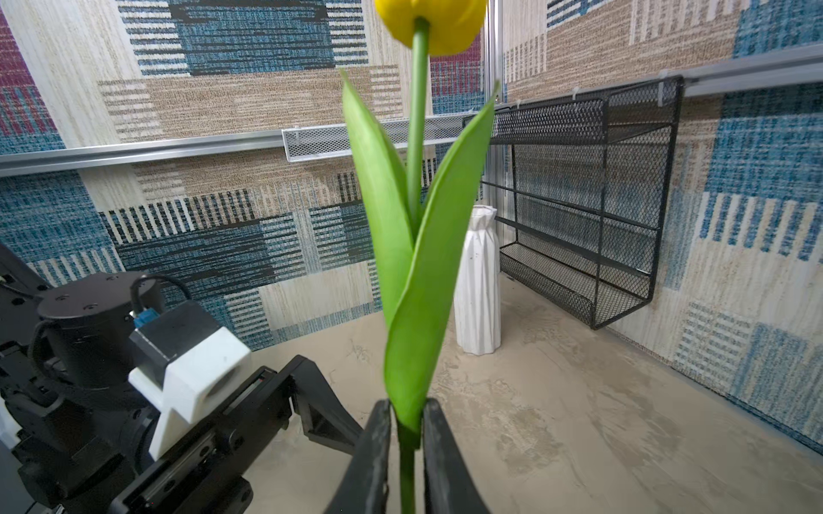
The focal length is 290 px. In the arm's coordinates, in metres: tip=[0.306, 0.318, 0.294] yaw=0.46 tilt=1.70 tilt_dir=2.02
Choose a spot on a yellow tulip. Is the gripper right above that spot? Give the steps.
Yellow tulip: at (414, 267)
Spot straight below the gripper: (403, 419)
Gap right in the picture ~ 0.008 m
Gap up in the picture ~ 0.000 m
Picture right, in the arm's axes = (cos(yaw), sin(yaw)) = (cos(0.46), sin(0.46)) = (0.896, 0.444)
Picture up, in the arm's axes = (-sin(yaw), cos(yaw)) = (-0.444, 0.896)
Move = gap right * picture right + gap up * picture up = 0.008 * (0.896, 0.444) + 0.000 * (-0.444, 0.896) = (0.007, 0.004) m
Target = tip + move = (0.306, 0.318) + (0.007, 0.004) = (0.313, 0.322) m
Length of the move = sqrt(0.007**2 + 0.004**2) = 0.008 m
Lined up (within 0.02 m)? 0.008 < 0.02, so yes
